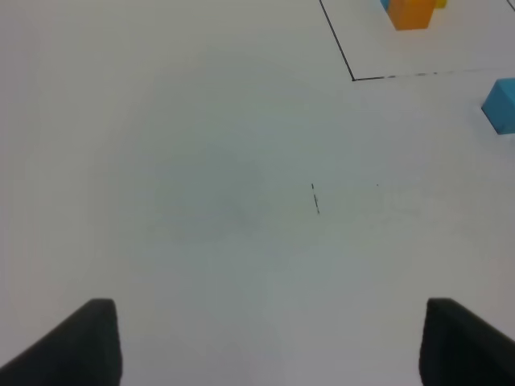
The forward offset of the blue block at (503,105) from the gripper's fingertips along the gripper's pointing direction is 37.3 centimeters.
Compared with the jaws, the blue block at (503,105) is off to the right.
